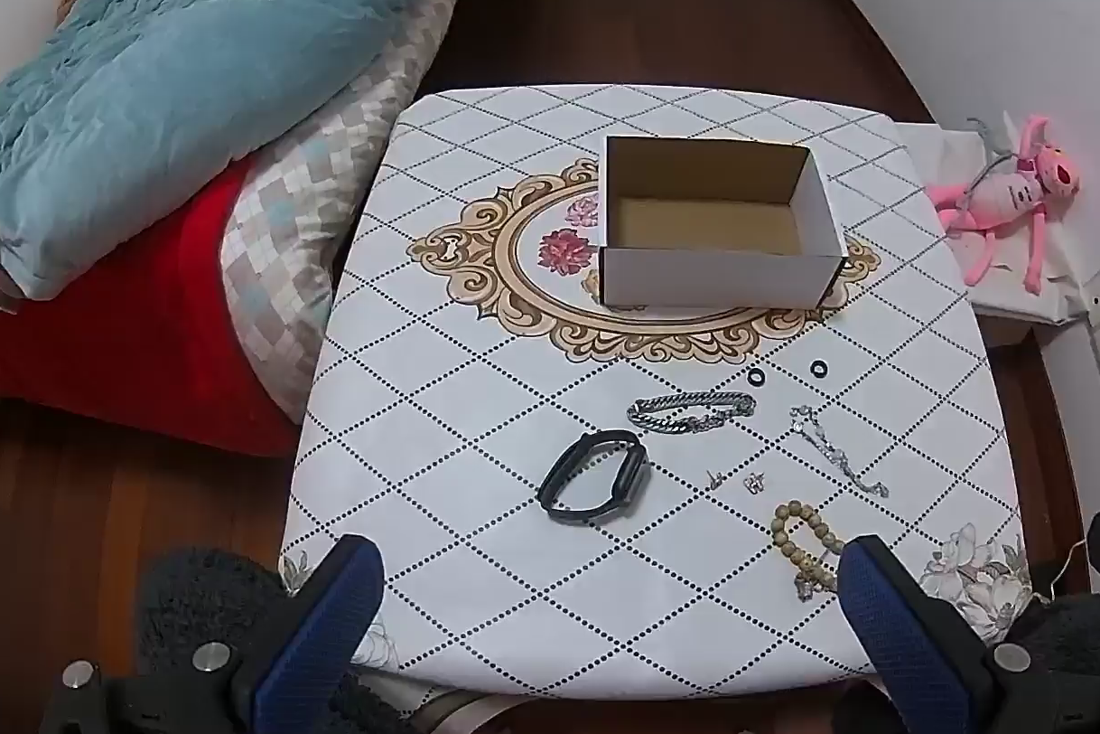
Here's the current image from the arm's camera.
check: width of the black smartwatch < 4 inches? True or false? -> true
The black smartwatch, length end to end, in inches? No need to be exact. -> 3 inches
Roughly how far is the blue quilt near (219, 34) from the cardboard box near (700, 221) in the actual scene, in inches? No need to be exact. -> 21 inches
